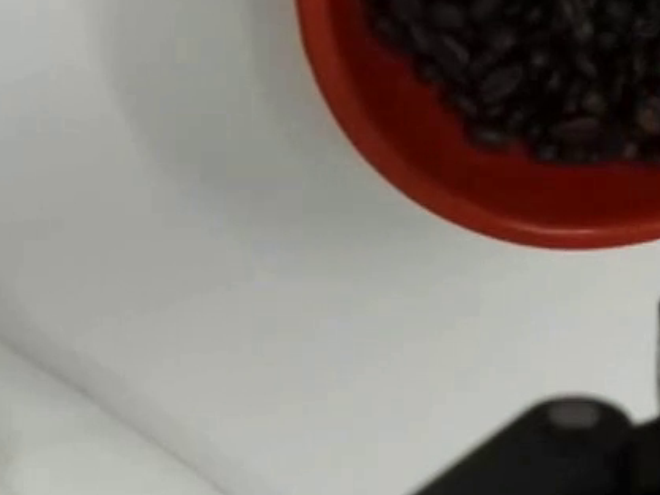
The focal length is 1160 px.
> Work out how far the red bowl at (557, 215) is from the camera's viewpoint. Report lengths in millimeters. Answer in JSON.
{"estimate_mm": 291}
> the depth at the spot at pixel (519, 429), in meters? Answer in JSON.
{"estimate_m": 0.120}
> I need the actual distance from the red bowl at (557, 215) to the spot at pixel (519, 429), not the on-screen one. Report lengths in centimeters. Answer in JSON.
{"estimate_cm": 17.7}
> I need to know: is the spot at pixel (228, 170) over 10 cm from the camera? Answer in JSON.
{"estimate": true}
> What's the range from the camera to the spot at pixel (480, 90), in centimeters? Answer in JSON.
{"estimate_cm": 29.8}
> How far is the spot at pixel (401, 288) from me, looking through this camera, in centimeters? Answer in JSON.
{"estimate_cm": 36.4}
